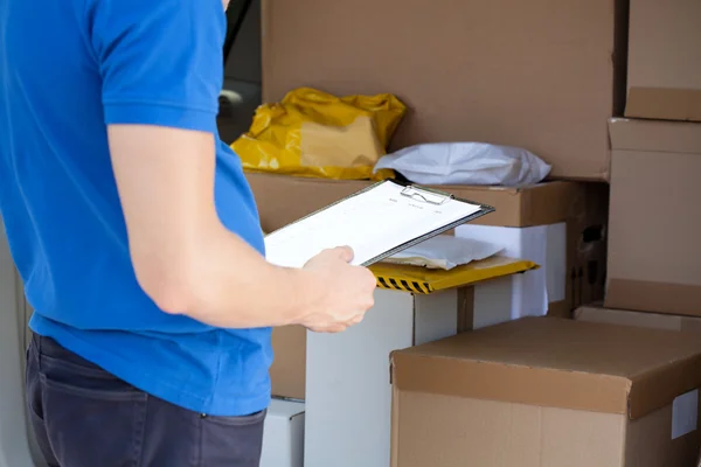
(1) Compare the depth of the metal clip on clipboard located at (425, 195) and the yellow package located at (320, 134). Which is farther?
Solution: yellow package
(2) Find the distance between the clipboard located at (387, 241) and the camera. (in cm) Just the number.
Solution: 183.7
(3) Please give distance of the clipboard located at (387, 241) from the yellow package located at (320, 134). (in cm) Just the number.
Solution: 103.5
